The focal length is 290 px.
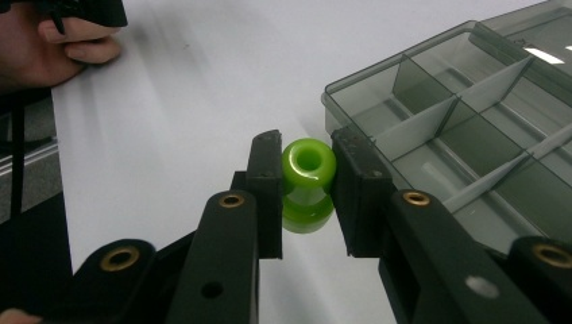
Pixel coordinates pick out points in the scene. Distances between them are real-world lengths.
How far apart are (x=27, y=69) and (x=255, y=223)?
0.987 ft

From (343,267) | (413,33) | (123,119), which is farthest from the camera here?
(413,33)

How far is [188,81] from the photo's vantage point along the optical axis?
26.3 centimetres

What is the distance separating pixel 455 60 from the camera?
0.779ft

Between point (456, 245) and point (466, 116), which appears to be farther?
point (466, 116)

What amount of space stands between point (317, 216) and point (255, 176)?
34mm

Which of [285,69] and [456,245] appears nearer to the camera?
[456,245]

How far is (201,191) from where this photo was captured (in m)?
0.202

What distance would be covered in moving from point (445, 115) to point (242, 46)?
193 millimetres

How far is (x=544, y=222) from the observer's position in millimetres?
161

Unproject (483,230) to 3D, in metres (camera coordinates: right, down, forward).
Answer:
(0.116, 0.040, 0.171)

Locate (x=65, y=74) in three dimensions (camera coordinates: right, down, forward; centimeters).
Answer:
(-20.7, -8.2, 27.3)

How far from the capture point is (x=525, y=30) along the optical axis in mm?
258

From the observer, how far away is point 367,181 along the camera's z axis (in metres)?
0.075

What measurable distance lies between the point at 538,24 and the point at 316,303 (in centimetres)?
30.7

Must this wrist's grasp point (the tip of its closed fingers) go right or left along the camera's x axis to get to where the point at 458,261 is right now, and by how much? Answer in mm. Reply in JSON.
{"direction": "right", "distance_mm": 22}

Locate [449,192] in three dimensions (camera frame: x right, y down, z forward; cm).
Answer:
(10.5, 1.9, 18.6)

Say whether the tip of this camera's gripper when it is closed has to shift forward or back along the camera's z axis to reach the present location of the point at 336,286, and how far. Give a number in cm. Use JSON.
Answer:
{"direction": "forward", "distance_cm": 5.0}

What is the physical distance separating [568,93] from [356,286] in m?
0.175

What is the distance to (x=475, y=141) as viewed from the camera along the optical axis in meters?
0.176

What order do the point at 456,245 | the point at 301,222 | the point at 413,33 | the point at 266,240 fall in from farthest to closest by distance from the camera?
the point at 413,33, the point at 301,222, the point at 266,240, the point at 456,245

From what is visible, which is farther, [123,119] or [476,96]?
[123,119]

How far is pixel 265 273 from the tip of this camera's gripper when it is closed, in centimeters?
8.4

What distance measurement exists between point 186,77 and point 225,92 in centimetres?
4.5

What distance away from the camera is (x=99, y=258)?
5.9 cm

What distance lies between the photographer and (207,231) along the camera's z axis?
6.2 centimetres

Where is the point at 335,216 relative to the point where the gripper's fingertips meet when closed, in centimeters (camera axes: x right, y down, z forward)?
(2.2, 2.8, 7.1)
